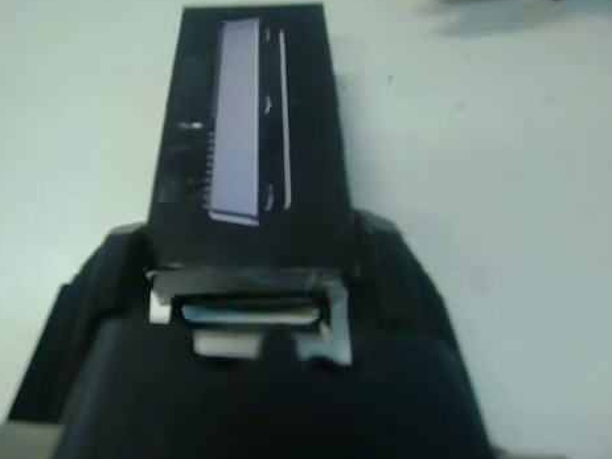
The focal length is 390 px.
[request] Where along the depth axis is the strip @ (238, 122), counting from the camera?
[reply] Seen from the camera, the strip @ (238, 122) lies at a depth of 12.1 centimeters.
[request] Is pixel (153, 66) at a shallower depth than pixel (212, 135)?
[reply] no
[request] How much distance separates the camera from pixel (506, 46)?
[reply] From the viewpoint of this photo, pixel (506, 46) is 19.9 centimeters away.
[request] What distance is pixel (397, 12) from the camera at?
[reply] The camera's distance to pixel (397, 12) comes out to 20.6 centimeters.
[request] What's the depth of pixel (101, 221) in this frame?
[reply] Along the camera's viewing axis, pixel (101, 221) is 15.0 centimeters out.
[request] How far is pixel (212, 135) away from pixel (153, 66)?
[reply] Going straight from pixel (212, 135) to pixel (153, 66) covers 9.5 centimeters.
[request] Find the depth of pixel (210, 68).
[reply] Looking through the camera, pixel (210, 68) is about 13.4 centimeters away.
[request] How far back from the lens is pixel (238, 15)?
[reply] The distance from the camera to pixel (238, 15) is 14.9 centimeters.
